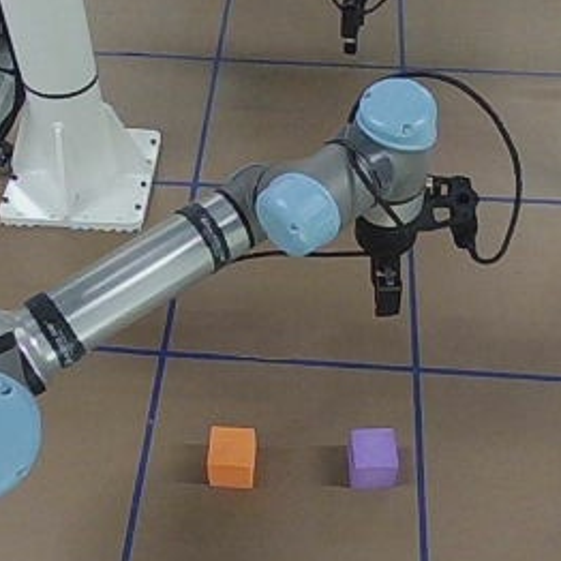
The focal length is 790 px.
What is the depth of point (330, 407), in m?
1.19
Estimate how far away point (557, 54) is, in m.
1.72
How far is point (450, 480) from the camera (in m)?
1.12
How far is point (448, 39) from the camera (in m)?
1.76
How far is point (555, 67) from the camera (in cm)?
169.9
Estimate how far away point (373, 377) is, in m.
1.22
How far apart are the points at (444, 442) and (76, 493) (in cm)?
53.3
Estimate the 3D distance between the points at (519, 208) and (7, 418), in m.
1.11
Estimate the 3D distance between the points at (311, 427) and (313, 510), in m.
0.13
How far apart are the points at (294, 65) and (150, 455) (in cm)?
99.0
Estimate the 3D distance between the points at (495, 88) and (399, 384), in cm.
79.2
